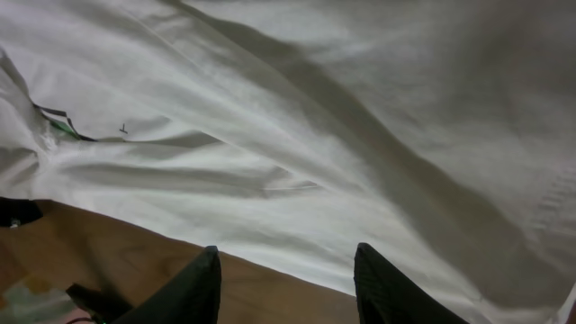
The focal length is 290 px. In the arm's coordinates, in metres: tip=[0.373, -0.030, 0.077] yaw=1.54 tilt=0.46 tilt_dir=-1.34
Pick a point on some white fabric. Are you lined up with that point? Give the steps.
White fabric: pixel (343, 122)
Where the gripper would land: (354, 148)
Offset right in the image: about -0.008 m
Offset up in the image: about 0.015 m
Image right, in the arm's axes = (cos(yaw), sin(yaw)) = (cos(1.54), sin(1.54)) = (0.031, 1.000)
Image up, in the arm's axes = (-sin(yaw), cos(yaw)) = (-1.000, 0.031)
Move = offset right * image right + offset up * image up = -0.008 * (0.031, 1.000) + 0.015 * (-1.000, 0.031) = (-0.015, -0.008) m
New position = tip + move = (0.373, -0.030) + (-0.015, -0.008) = (0.358, -0.038) m
Distance to move = sqrt((-0.015)^2 + (-0.008)^2) = 0.017 m
Lined up (within 0.02 m)? 0.017 < 0.02, so yes
